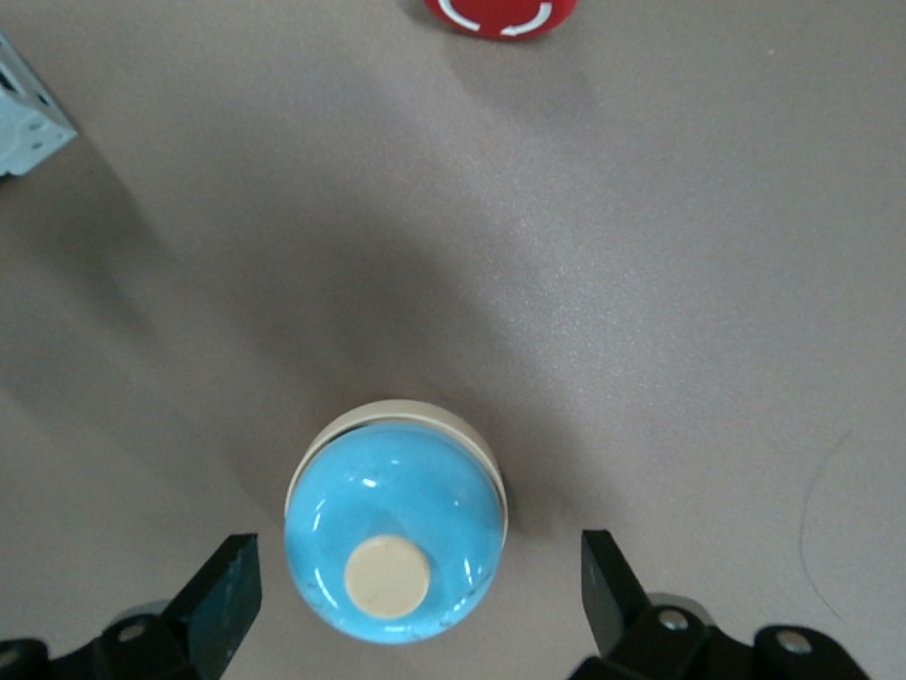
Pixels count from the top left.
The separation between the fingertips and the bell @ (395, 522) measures 4 cm.
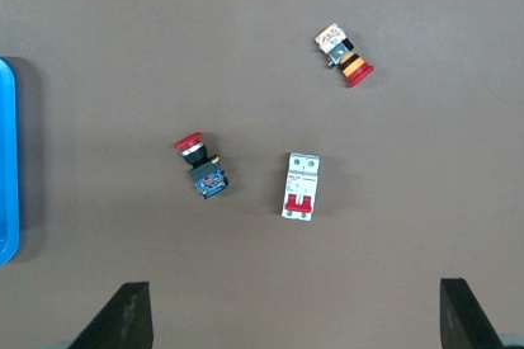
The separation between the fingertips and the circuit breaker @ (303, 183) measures 41 cm.
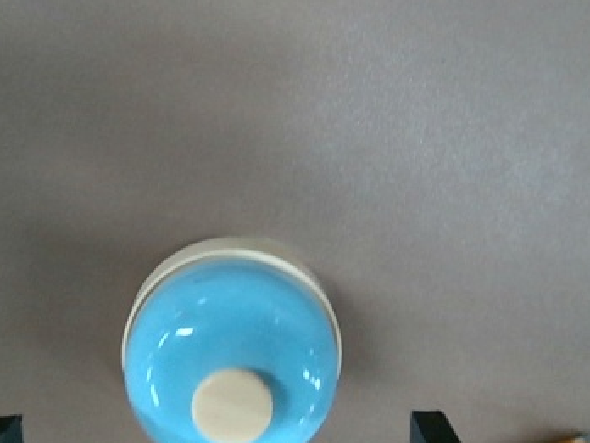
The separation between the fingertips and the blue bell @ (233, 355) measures 2 cm.
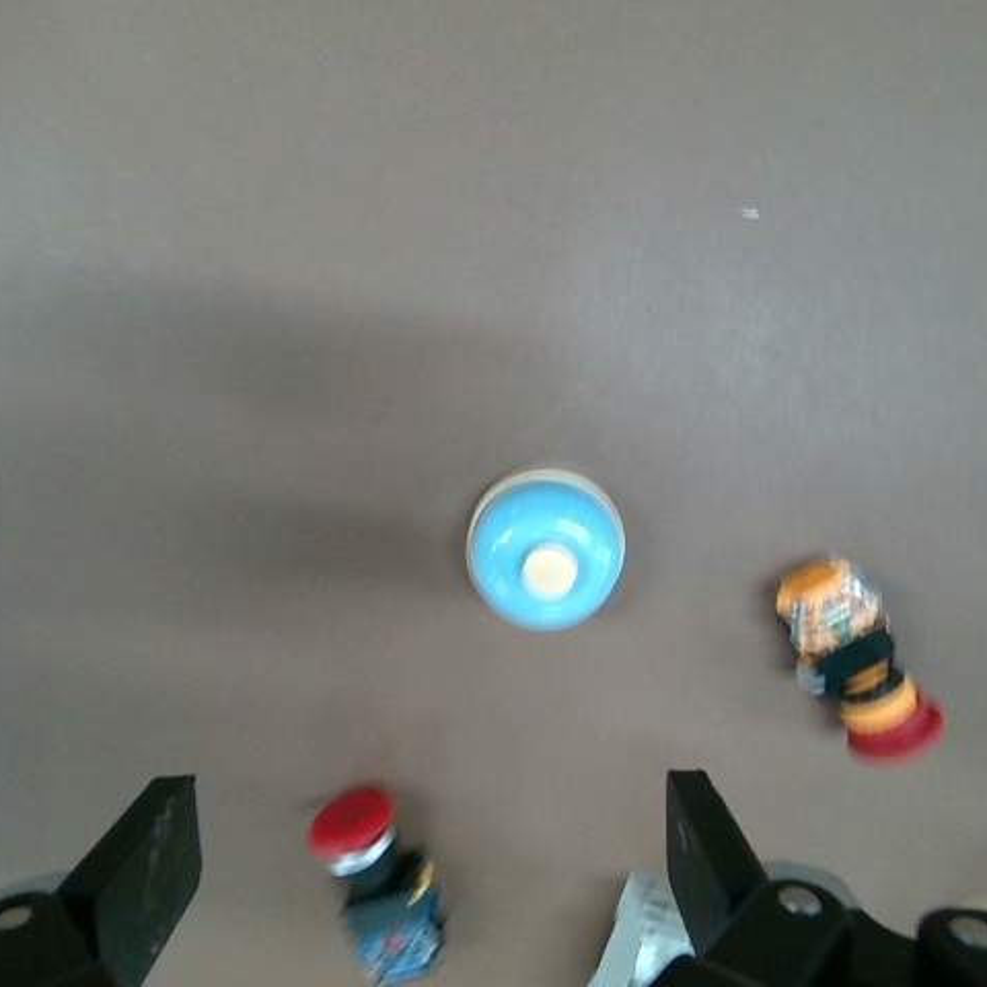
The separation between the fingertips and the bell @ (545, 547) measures 14 cm.
